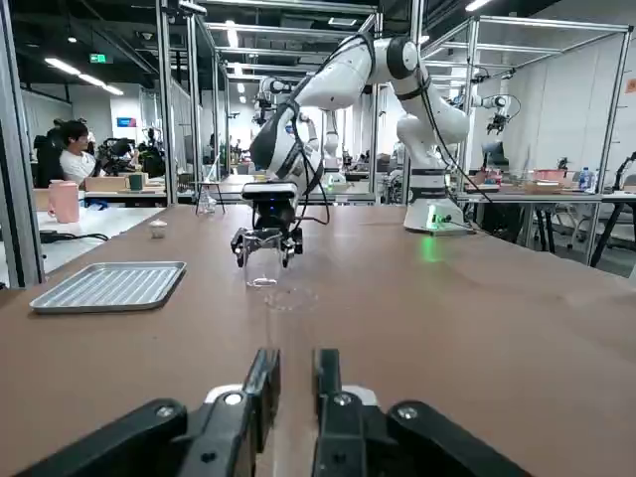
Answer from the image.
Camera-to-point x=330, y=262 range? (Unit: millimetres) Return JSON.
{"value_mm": 890}
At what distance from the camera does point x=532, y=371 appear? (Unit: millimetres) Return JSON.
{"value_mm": 447}
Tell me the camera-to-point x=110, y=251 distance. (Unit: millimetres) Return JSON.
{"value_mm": 966}
